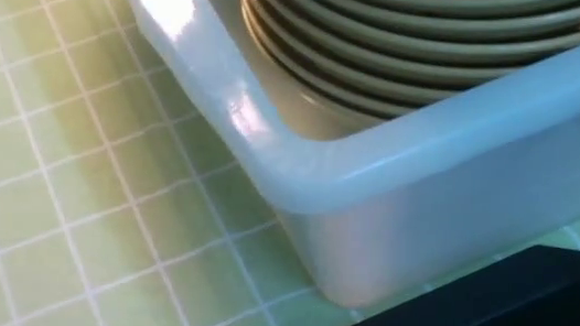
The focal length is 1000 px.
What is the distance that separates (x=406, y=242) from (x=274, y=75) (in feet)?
0.474

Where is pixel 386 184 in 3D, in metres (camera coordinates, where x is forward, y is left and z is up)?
(0.377, -0.036, -0.008)

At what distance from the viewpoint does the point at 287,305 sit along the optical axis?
1.656ft

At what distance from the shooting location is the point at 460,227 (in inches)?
18.15

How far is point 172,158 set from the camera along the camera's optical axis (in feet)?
1.892

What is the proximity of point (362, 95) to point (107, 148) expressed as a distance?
18.9 centimetres

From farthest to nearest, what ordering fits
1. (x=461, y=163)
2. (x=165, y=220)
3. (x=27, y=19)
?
1. (x=27, y=19)
2. (x=165, y=220)
3. (x=461, y=163)

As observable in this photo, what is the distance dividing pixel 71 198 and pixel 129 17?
155 millimetres

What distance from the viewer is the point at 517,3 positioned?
39.6 centimetres

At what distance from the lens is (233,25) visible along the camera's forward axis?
0.593 m

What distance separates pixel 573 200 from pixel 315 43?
15.3 cm

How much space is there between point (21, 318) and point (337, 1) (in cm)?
23.4

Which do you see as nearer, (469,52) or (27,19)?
(469,52)

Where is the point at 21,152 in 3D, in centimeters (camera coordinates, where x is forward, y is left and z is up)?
(58.9, 15.9, 0.6)

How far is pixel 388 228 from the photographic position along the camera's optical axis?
1.414 ft

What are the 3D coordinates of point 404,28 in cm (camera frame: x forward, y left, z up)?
(41.8, -4.7, 5.6)

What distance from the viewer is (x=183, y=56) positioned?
16.83 inches

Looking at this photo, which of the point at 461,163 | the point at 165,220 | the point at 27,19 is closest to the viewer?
the point at 461,163

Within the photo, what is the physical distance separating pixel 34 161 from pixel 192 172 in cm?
9.6

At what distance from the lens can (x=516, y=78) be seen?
39.2 centimetres

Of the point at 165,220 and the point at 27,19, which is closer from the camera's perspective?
the point at 165,220

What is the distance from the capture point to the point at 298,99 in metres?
0.559
